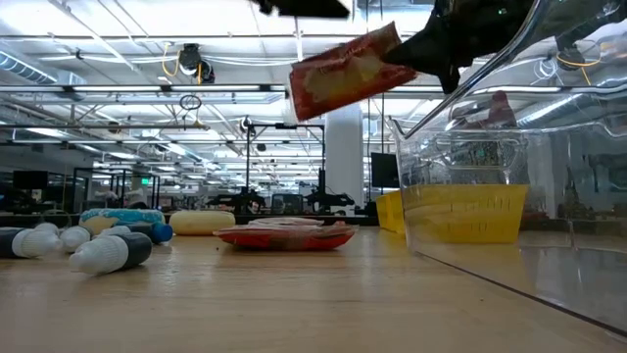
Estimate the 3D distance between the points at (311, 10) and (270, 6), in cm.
6.5
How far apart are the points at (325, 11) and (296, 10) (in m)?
0.035
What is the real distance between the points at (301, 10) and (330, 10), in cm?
3.5
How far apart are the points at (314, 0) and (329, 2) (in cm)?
1.7
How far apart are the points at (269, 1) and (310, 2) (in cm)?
6.9
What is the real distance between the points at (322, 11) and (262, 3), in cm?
8.3
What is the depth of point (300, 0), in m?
0.337
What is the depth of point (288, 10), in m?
0.322
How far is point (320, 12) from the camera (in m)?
0.349
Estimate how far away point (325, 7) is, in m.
0.348
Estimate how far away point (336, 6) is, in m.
0.352
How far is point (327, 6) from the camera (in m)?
0.348
